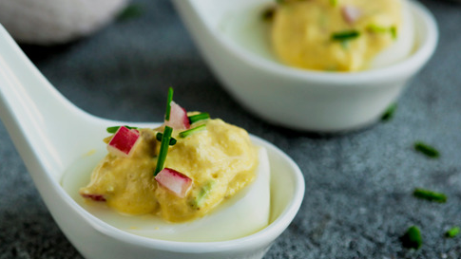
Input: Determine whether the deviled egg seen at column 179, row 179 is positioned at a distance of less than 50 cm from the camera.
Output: yes
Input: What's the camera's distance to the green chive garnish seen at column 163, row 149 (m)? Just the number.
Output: 0.285
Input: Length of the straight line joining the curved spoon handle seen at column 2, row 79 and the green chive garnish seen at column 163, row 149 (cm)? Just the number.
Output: 4.8
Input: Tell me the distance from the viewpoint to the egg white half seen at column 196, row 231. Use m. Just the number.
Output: 0.285
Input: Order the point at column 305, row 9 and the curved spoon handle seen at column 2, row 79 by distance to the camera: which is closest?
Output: curved spoon handle seen at column 2, row 79
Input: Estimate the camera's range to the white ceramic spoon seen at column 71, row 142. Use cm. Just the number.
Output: 31.2
